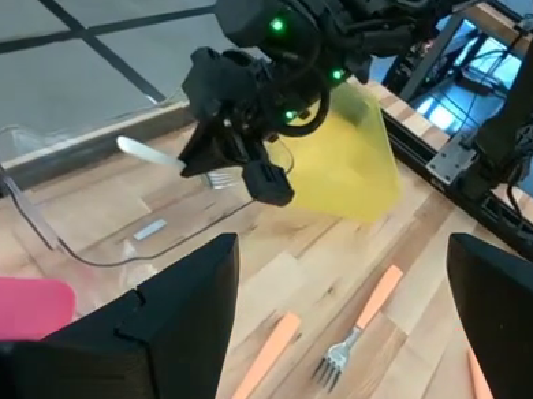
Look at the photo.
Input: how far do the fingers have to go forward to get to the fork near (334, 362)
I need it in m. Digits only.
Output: 0.265
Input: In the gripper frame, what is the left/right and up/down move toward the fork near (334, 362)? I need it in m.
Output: 0.020 right, 0.280 down
